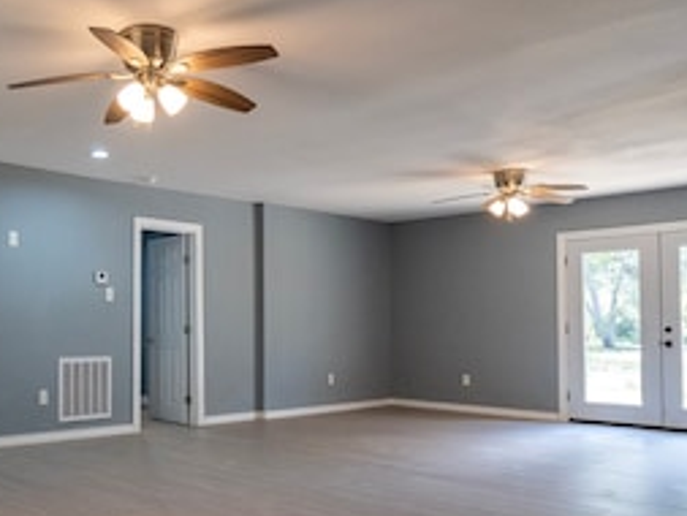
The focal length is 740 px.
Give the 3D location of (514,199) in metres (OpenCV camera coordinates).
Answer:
(1.43, -0.49, 7.23)

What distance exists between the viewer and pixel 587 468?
19.2 feet

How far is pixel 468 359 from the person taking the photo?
941 cm

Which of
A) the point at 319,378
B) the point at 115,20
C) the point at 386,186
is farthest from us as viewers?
the point at 319,378

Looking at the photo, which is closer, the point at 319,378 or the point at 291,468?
the point at 291,468

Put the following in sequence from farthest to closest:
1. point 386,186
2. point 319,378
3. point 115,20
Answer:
point 319,378, point 386,186, point 115,20

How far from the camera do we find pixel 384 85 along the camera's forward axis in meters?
4.42

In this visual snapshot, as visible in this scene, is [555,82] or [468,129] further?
[468,129]

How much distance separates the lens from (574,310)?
8.80 metres

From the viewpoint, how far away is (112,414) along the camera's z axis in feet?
21.5

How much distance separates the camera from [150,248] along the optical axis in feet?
26.5

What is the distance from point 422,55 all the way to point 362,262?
230 inches

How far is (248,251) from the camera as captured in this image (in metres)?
8.28

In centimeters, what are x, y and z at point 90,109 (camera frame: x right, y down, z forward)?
(-160, -93, 452)

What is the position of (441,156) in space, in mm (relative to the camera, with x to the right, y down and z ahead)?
(701, -790, 6322)

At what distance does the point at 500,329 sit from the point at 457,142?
12.5 feet

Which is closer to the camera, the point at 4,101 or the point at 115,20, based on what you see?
the point at 115,20

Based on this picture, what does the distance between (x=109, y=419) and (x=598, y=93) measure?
15.2ft

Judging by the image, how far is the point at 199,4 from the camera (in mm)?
3132

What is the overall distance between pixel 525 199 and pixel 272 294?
9.02ft

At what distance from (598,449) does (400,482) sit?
244 centimetres

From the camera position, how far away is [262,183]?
724 centimetres

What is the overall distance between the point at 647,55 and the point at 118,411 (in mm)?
4906
